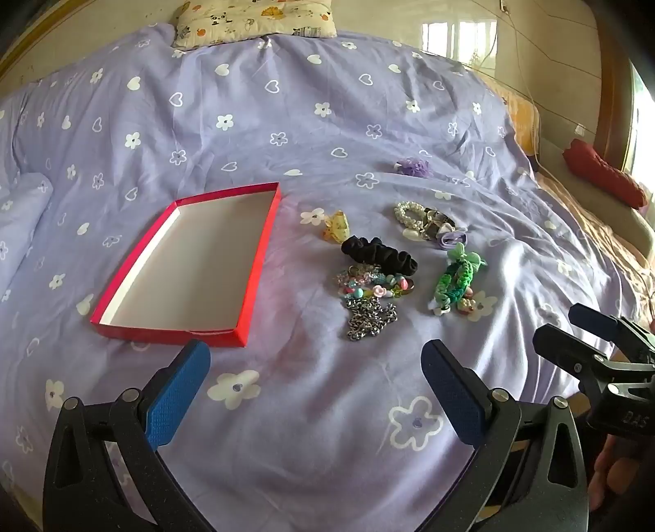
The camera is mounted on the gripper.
the spot at pixel x=336, y=259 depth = 301 millimeters
depth to the spot at pixel x=306, y=456 = 128 millimeters
camera depth of the spot at pixel x=402, y=247 = 316 millimeters
Euclidean distance the spot at pixel x=336, y=259 to the spot at pixel x=424, y=226 = 141 millimeters
